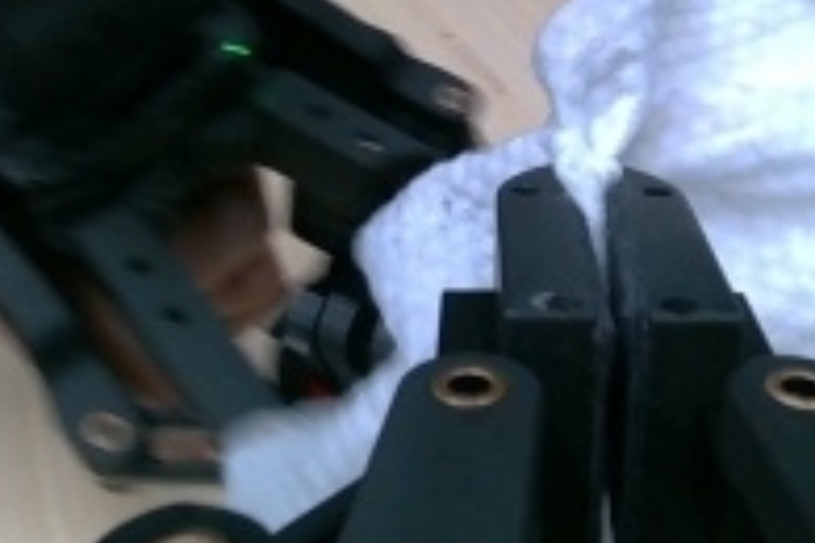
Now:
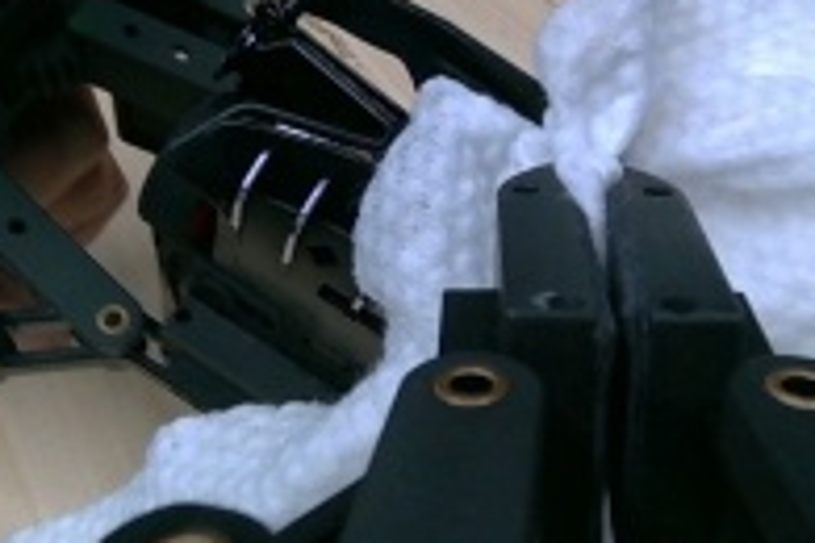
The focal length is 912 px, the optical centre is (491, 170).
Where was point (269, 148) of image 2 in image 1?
moved
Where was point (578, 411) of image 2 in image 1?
on the gripper
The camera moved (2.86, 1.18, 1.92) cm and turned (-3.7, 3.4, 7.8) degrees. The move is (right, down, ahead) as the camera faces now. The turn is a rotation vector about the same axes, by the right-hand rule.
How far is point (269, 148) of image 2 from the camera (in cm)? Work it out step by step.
Same point in image 1: it moved, so can't triangulate
Depth ≈ 15.7 cm
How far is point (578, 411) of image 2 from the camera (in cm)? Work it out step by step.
Same point in image 1: it moves with the camera, so can't triangulate
Depth ≈ 7.5 cm
